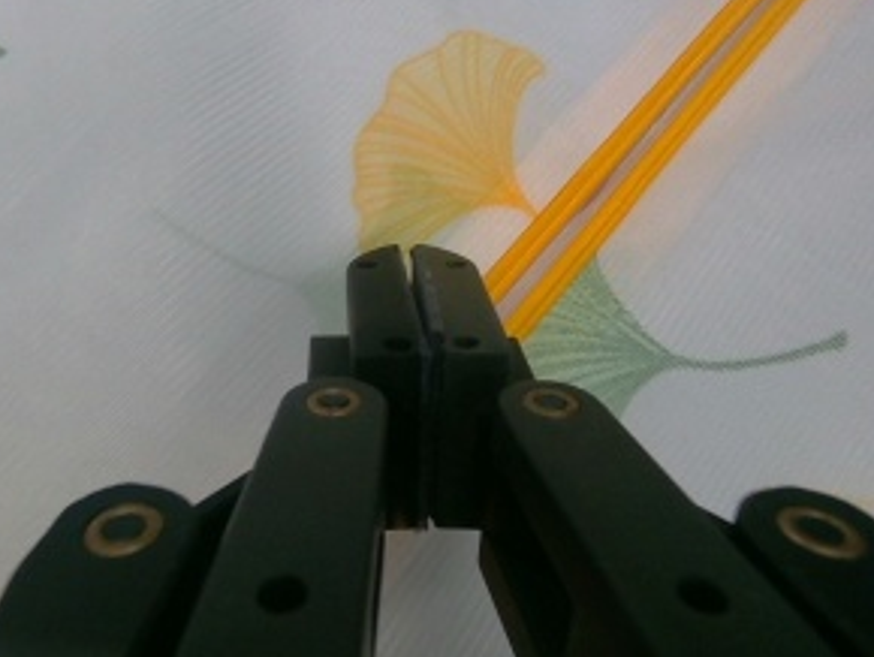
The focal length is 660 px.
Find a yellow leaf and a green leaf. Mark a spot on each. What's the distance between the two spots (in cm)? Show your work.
Yellow leaf: at (444, 137), depth ≈ 12.4 cm
Green leaf: at (610, 345), depth ≈ 11.4 cm
Difference in the image plane ≈ 4.8 cm
Depth difference = 12.4 - 11.4 = 1.0 cm
Distance = √(difference in the image plane² + depth difference²) = √(4.8² + 1.0²) = 4.9 cm
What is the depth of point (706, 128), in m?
0.13
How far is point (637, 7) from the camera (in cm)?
13.6
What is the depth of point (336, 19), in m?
0.13
